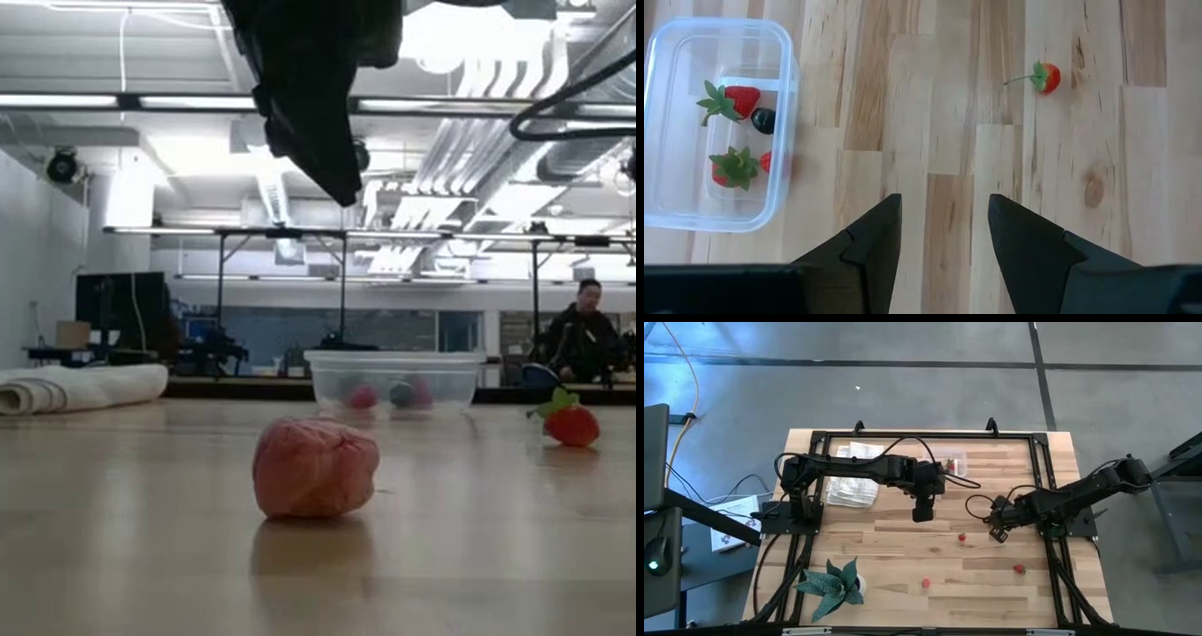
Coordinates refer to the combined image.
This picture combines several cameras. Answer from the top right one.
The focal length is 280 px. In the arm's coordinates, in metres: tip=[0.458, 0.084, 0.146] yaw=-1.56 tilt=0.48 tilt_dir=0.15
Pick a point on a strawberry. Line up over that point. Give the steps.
Strawberry: at (1045, 78)
Where the gripper would land: (948, 202)
Gap right in the picture ~ 0.088 m
Gap up in the picture ~ 0.109 m
Picture right, in the arm's axes = (cos(yaw), sin(yaw)) = (cos(-1.56), sin(-1.56)) = (0.011, -1.000)
Picture up, in the arm's axes = (-sin(yaw), cos(yaw)) = (1.000, 0.011)
Move = gap right * picture right + gap up * picture up = 0.088 * (0.011, -1.000) + 0.109 * (1.000, 0.011) = (0.110, -0.087) m
Goal = tip + move = (0.458, 0.084) + (0.110, -0.087) = (0.568, -0.003) m
Length of the move = sqrt(0.110**2 + (-0.087)**2) = 0.140 m
Already lined up (within 0.02 m)? 0.140 >= 0.02, so no
